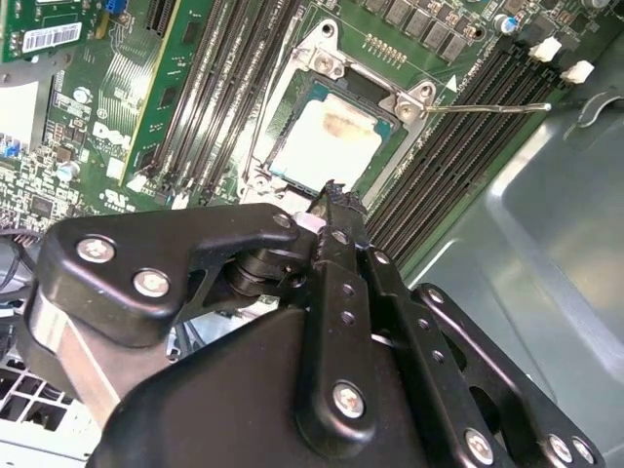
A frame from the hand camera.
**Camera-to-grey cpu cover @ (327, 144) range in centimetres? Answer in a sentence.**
In camera coordinates, the grey cpu cover @ (327, 144) has a depth of 19.6 cm.

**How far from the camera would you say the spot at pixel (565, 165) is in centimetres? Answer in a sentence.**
The spot at pixel (565, 165) appears at a camera distance of 18.2 cm.

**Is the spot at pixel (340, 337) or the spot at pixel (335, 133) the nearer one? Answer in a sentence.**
Comparing the spot at pixel (340, 337) with the spot at pixel (335, 133), the nearer to the camera is the spot at pixel (340, 337).

